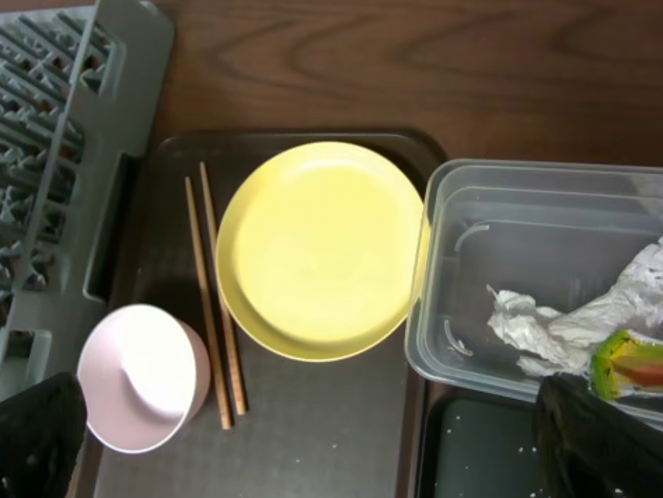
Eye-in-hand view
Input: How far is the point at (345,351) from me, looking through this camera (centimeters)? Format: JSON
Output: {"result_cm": 36.2}
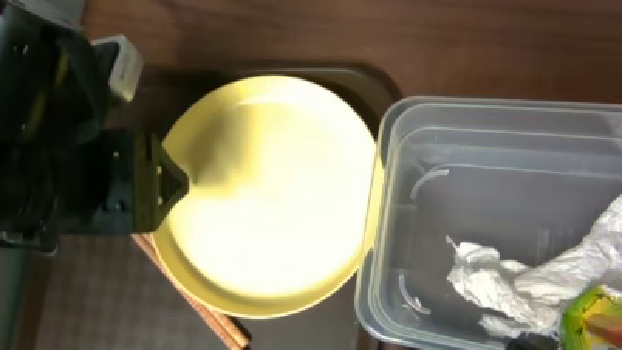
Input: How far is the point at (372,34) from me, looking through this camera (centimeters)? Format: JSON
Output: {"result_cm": 41.2}
